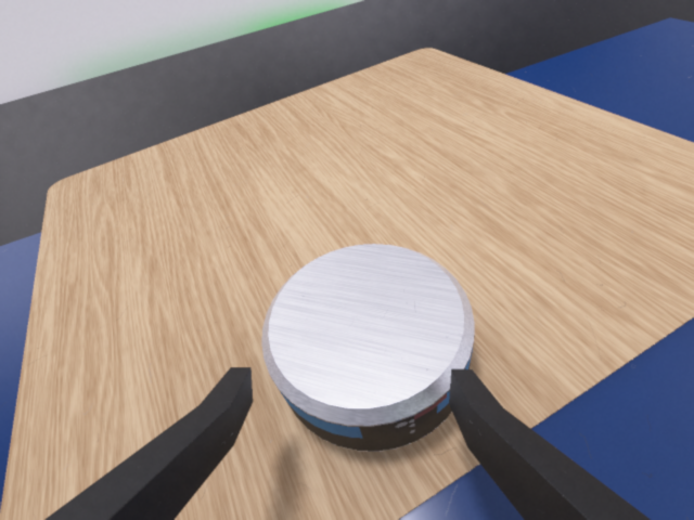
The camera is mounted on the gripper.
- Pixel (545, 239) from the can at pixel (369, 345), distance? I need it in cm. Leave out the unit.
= 12.9
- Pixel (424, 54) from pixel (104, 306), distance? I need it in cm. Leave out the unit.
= 39.6
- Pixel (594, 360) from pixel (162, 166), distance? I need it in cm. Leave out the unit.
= 34.4
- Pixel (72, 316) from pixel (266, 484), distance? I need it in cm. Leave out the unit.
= 16.1
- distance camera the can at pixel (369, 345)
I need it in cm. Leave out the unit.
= 13.9
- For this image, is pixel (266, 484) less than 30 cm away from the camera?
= yes
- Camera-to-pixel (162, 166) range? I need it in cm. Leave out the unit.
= 33.3
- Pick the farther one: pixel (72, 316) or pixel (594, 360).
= pixel (72, 316)
